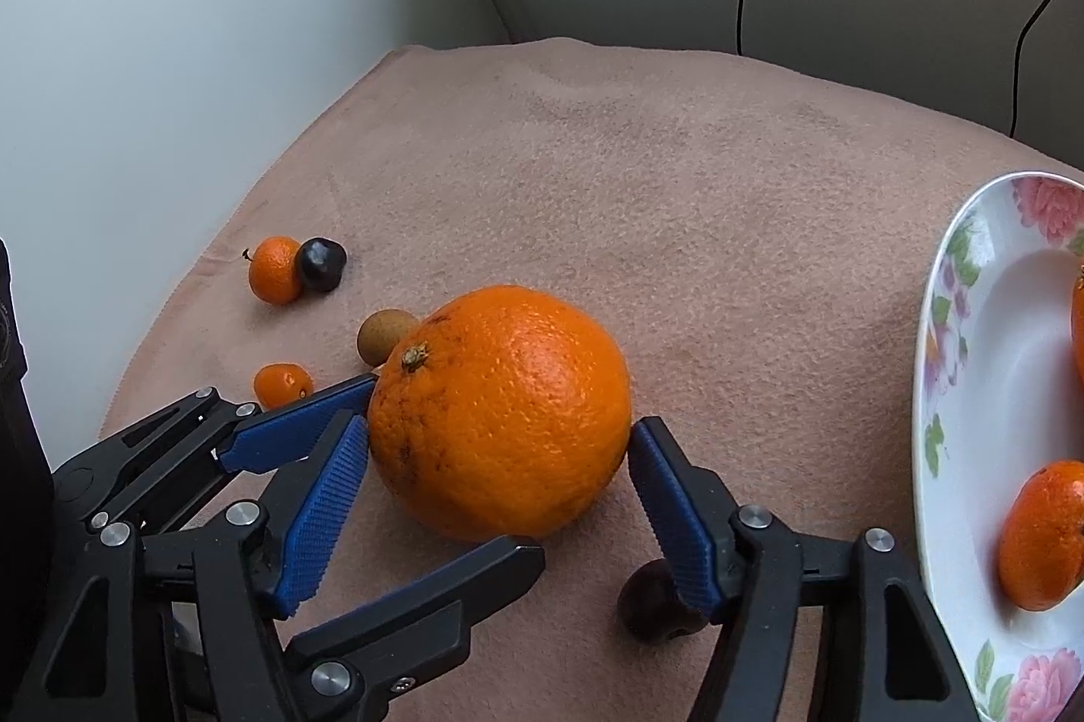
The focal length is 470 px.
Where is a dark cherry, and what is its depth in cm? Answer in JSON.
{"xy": [653, 612], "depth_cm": 8.9}
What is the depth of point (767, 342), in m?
0.126
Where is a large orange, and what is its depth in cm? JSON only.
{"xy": [500, 403], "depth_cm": 9.9}
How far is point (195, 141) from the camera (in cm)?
26.8
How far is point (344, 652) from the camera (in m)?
0.061
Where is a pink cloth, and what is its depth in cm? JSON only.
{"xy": [746, 220], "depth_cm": 15.0}
